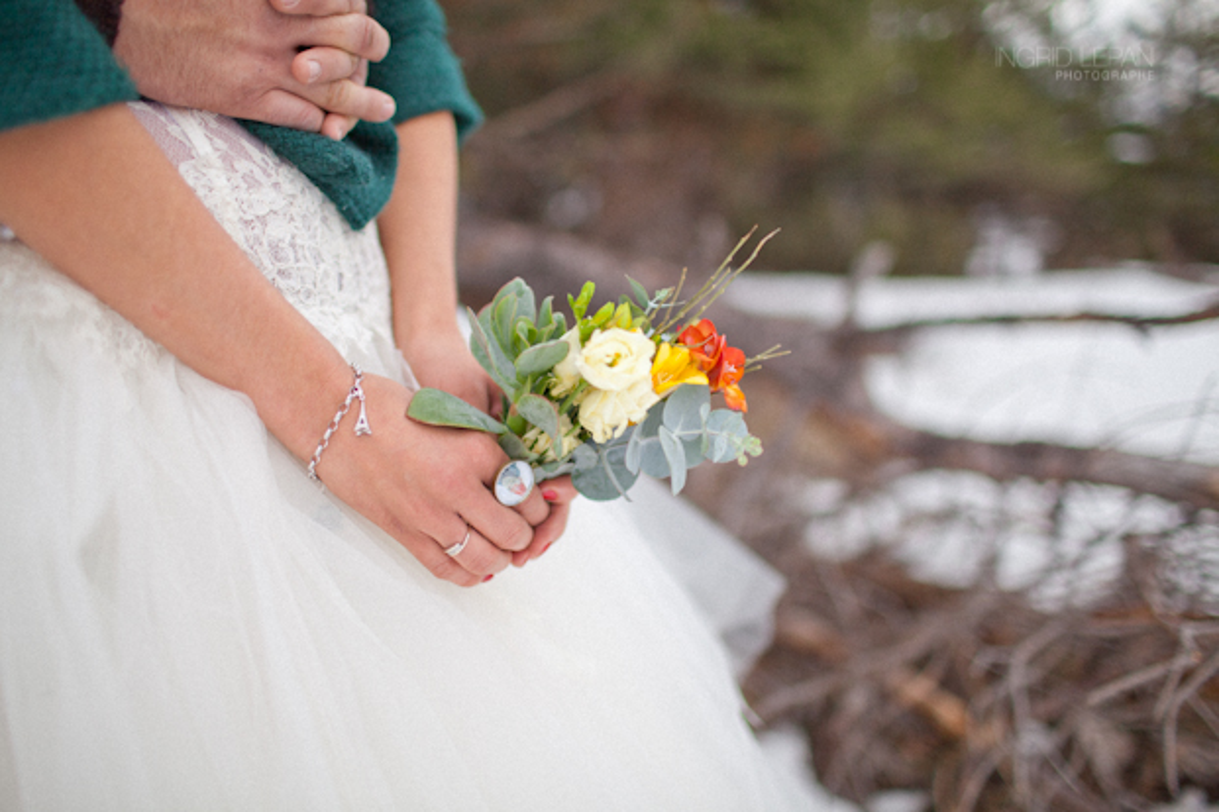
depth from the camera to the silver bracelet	37 cm
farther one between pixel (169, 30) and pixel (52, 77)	pixel (169, 30)
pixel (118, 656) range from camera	32 cm
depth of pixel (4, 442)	33 cm
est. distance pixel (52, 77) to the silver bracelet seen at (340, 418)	19 cm
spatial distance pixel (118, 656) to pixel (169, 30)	30 cm
